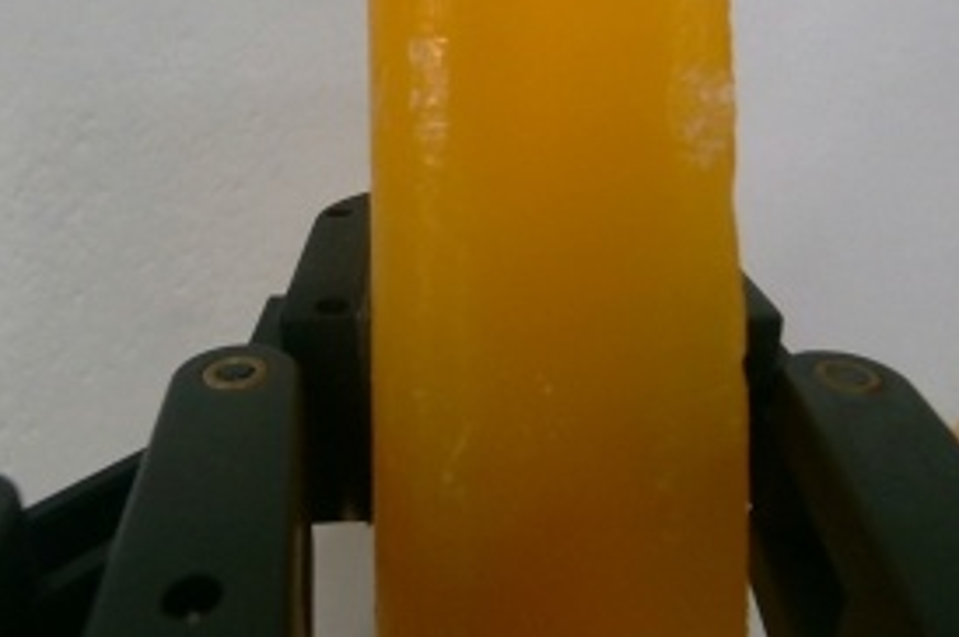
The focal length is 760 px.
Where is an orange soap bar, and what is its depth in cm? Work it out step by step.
Pixel: (558, 390)
Edges: (372, 276), (736, 276)
Apparent size = 736 - 372 = 364 px
True size: about 3.6 cm
Distance = focal length * true size / apparent size = 760 * 3.6 / 364 = 7.5 cm
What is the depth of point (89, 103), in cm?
14.1
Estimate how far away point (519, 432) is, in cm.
7.1
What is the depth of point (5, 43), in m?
0.141
